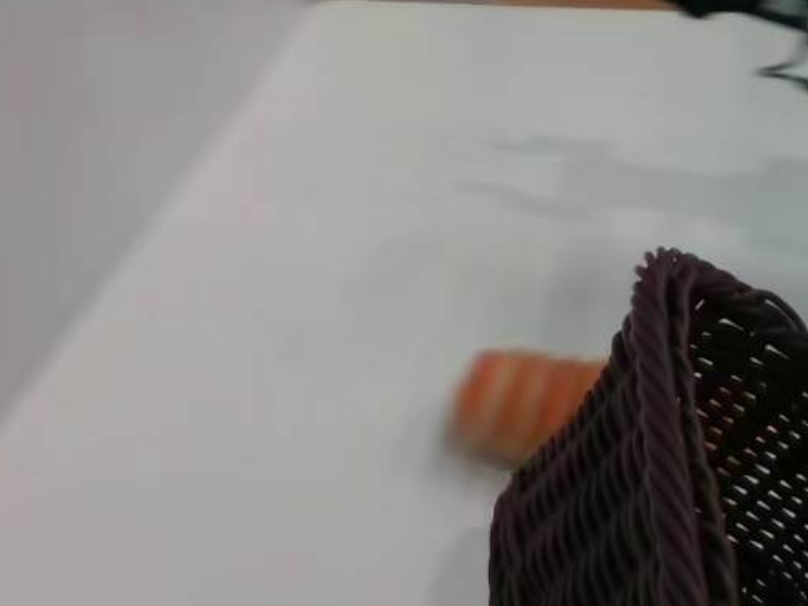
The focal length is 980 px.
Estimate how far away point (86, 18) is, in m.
0.672
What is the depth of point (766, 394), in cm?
48.2
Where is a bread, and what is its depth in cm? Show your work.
Location: (512, 397)
Edge pixels: (484, 460), (544, 353)
Size in pixels = √((544 - 484)² + (460 - 353)²) = 123 px
Real size ≈ 7.4 cm
Distance from the camera = focal length · real size / size in pixels = 980 · 7.4 / 123 = 59.0 cm
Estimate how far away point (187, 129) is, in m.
0.822
